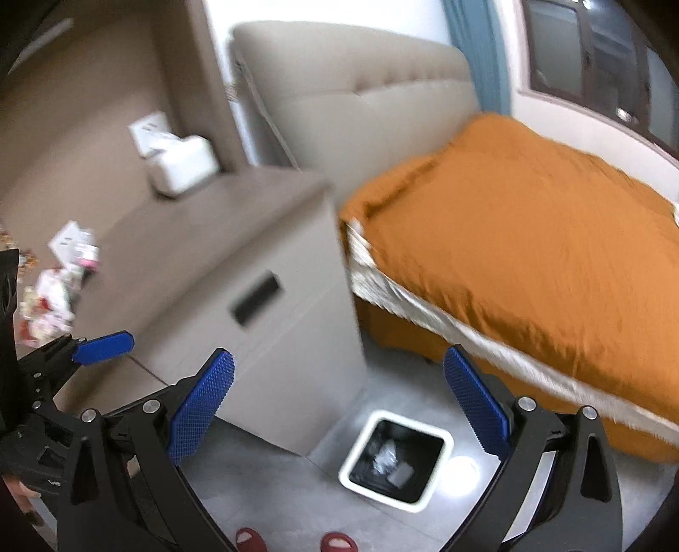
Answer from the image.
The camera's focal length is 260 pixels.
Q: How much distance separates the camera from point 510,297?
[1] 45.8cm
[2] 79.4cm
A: [1] 45.8cm
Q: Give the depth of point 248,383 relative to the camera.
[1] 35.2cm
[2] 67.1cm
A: [1] 35.2cm
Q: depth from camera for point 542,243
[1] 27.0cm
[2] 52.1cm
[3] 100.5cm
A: [2] 52.1cm
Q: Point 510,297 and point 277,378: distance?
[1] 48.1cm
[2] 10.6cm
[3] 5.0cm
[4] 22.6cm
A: [1] 48.1cm
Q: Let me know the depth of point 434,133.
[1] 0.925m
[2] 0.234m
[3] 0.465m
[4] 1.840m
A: [1] 0.925m
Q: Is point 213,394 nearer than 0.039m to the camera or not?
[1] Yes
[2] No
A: [2] No
